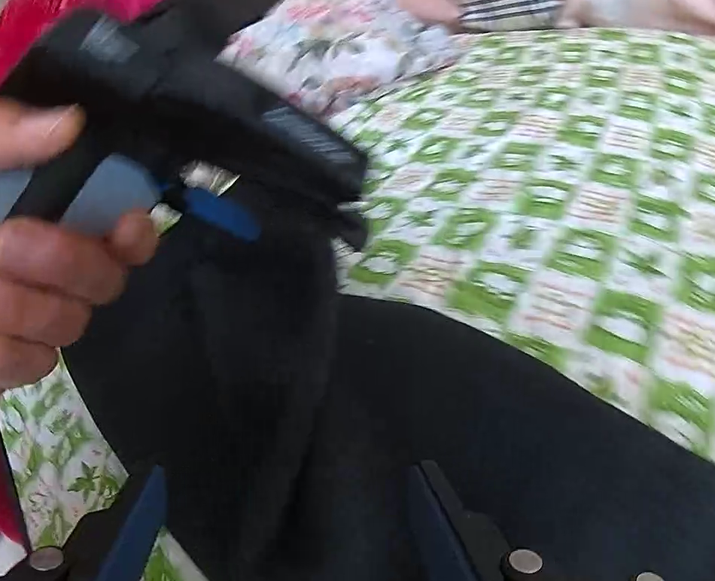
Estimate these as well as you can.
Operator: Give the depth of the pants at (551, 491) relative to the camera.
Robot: Somewhere near 14.5 centimeters.
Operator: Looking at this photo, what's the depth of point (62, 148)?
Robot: I'd estimate 10.6 centimeters.
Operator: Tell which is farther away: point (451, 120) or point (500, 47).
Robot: It's point (500, 47).
